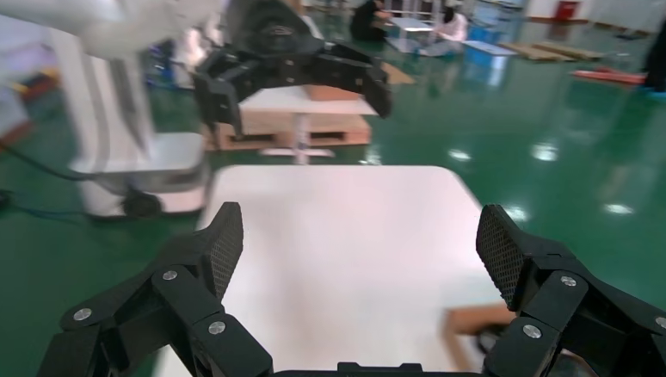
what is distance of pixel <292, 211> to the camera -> roughly 0.752m
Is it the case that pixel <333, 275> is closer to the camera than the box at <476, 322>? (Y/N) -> N
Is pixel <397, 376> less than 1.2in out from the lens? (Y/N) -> N
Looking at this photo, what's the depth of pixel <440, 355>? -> roughly 0.485m
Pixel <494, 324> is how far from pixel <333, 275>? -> roughly 0.247m
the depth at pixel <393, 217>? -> roughly 0.728m
